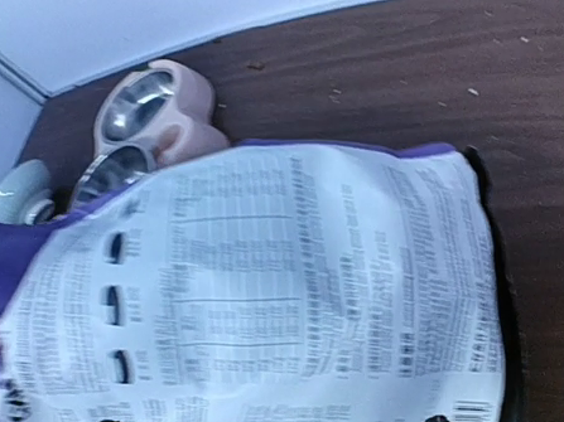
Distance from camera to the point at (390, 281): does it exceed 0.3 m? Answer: no
